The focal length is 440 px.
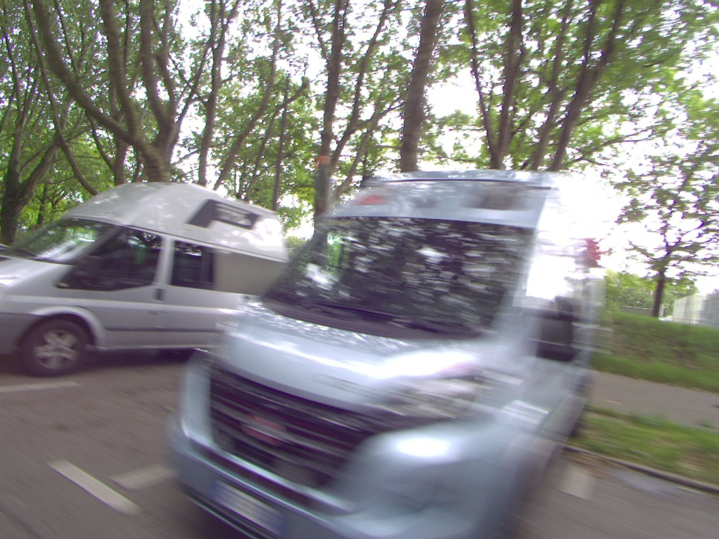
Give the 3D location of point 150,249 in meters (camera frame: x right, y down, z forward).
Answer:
(-3.11, -0.29, 6.65)

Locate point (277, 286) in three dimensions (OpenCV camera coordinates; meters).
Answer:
(-0.58, 0.12, 3.12)

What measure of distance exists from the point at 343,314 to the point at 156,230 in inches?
179

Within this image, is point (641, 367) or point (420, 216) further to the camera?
point (641, 367)

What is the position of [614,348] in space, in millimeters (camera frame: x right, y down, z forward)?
(7951, 2363, 13750)

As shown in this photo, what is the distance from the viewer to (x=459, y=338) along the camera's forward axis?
7.46 feet

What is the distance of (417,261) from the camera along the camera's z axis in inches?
163

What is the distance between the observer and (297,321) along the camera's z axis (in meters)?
2.52

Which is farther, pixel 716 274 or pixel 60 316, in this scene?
pixel 716 274

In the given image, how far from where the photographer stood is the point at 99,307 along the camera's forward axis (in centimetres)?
546

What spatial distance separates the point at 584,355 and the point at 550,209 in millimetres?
1043

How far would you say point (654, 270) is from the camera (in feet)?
64.5

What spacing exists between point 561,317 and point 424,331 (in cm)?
74

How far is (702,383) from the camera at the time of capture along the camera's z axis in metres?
10.1

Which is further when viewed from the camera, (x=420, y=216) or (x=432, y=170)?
(x=432, y=170)

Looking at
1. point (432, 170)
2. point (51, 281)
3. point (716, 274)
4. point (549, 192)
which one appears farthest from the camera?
point (716, 274)

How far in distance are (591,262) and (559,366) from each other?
10.1 feet

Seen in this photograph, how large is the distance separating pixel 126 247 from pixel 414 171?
508cm

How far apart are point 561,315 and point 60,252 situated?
18.7 ft

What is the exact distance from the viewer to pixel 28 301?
4.87m

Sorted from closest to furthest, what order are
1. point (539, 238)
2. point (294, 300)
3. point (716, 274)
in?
point (539, 238) → point (294, 300) → point (716, 274)

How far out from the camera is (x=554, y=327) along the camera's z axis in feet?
8.56

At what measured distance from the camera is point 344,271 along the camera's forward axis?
410 cm
